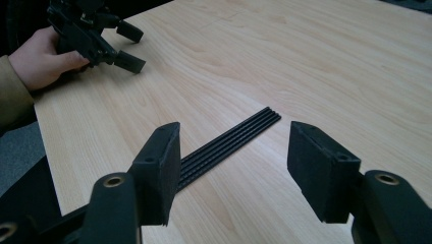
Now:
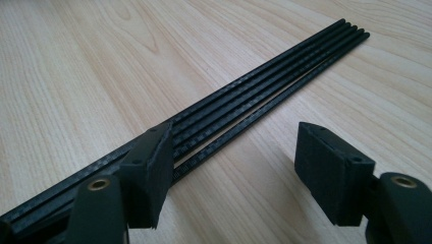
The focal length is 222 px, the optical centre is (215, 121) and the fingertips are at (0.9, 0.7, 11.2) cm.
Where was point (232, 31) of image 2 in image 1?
[205, 113]
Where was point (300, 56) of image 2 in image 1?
[241, 130]
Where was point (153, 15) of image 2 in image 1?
[159, 103]
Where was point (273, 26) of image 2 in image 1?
[229, 111]
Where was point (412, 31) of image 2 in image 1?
[306, 113]
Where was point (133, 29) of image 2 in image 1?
[147, 113]
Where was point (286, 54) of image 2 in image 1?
[235, 128]
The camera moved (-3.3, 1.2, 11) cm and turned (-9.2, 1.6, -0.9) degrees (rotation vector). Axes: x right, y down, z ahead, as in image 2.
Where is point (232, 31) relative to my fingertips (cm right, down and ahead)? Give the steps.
Match in image 1: (205, 113)
Lens distortion: small
With the camera's turn undone = (205, 113) rotated by (9.2, -1.6, 0.9) degrees = (199, 77)
Parallax in y = 77 - 31 = 46 px
Pixels from centre = 77 - 121 = -44 px
Depth = (focal length × move down - pixels from centre × move ahead) / parallax = (222 × 1.2 - (-44) × 11) / 46 = (266.4 - (-484)) / 46 = 750.4 / 46 = 16.3 cm
Right of the camera = (x - centre x) × depth / focal length = (232 - 215) × 16.3 / 222 = 1.2 cm
Down from the camera = (y - centre y) × depth / focal length = (31 - 121) × 16.3 / 222 = -6.6 cm
Offset = (right, down, depth) - fingertips = (1.2, -6.6, 16.3) - (0.9, 0.7, 11.2) = (0.3, -7.3, 5.1) cm
Is that point where the fingertips would close? no
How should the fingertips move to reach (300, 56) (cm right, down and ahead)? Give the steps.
Match in image 1: (241, 130)
Lens distortion: small
With the camera's turn undone = (241, 130) rotated by (9.2, -1.6, 0.9) degrees = (235, 95)
Parallax in x = 235 - 300 = -65 px
Pixels from centre = 235 - 215 = 20 px
Depth = (focal length × move right - pixels from centre × move ahead) / parallax = (222 × (-3.3) - 20 × 11) / (-65) = (-732.6 - 220) / (-65) = -952.6 / (-65) = 14.7 cm
Right of the camera = (x - centre x) × depth / focal length = (300 - 215) × 14.7 / 222 = 5.6 cm
Down from the camera = (y - centre y) × depth / focal length = (56 - 121) × 14.7 / 222 = -4.3 cm
Offset = (right, down, depth) - fingertips = (5.6, -4.3, 14.7) - (0.9, 0.7, 11.2) = (4.7, -5.0, 3.5) cm
Is that point where the fingertips would close? no
